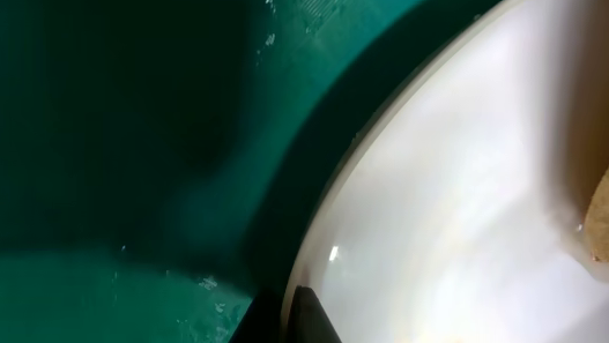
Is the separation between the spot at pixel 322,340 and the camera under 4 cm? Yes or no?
No
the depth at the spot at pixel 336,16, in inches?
2.9 in
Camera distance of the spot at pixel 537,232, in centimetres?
10.9 cm
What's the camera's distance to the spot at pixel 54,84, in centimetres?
7.0 cm
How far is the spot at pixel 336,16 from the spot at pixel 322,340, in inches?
2.4 in
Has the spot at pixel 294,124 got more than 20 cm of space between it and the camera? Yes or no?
No
